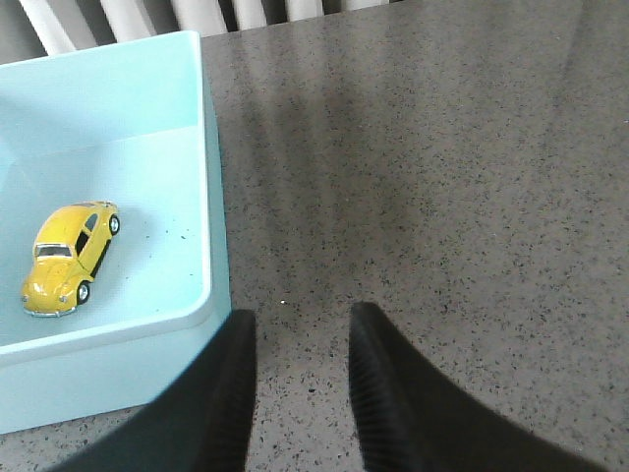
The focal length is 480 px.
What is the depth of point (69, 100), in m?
0.482
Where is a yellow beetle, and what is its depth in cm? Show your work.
Pixel: (73, 240)
Opposite edges: (40, 315), (92, 202)
Size in pixels = √((92 - 40)² + (315 - 202)²) = 124 px
True size ≈ 9.7 cm
Depth = focal length × true size / size in pixels = 480 × 9.7 / 124 = 37.5 cm
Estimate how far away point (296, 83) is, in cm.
56.6
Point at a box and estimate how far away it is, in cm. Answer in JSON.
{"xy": [112, 122], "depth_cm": 50.7}
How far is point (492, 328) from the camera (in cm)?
32.7
